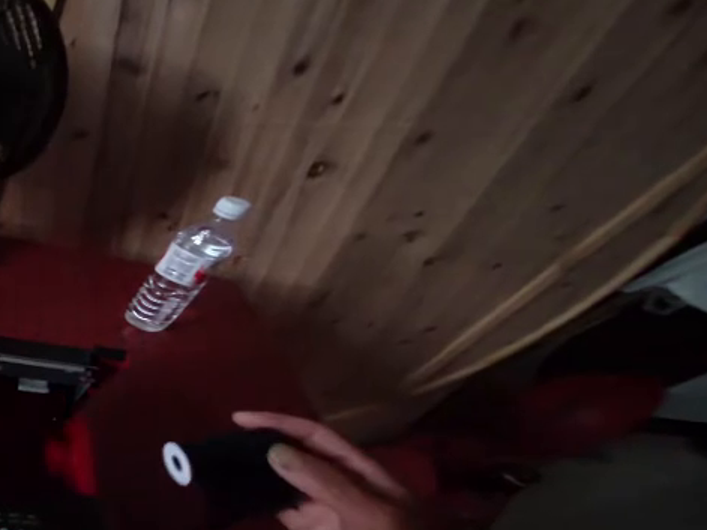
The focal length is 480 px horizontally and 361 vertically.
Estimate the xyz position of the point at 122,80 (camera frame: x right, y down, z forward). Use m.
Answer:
(-0.296, -0.381, 0.767)

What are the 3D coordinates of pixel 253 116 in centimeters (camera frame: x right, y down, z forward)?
(-14.0, -32.4, 93.1)

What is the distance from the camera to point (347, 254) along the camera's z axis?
4.015ft

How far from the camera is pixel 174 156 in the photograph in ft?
2.894

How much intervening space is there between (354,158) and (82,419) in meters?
0.875

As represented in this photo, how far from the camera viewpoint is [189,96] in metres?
0.842

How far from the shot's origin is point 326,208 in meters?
1.123

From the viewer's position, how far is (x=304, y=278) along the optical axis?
1197 mm

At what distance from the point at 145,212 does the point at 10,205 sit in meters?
0.248

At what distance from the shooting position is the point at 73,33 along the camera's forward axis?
2.308 feet

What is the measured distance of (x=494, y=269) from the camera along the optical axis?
147.6 centimetres

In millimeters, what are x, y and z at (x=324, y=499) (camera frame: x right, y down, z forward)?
(-1, 147, 259)

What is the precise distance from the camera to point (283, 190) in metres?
1.048

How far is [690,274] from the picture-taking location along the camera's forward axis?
2016 millimetres
